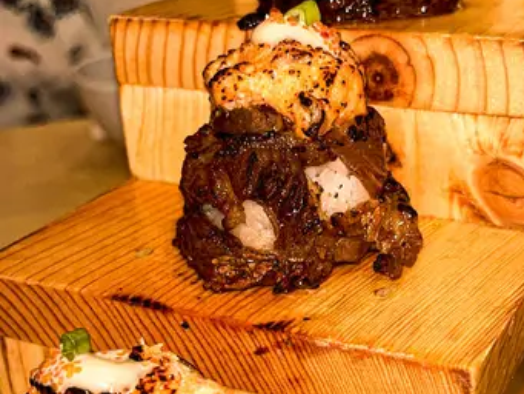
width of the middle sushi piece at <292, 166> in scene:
2.2 inches
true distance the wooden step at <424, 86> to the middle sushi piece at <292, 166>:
1.8 inches
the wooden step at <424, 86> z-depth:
13.9 inches
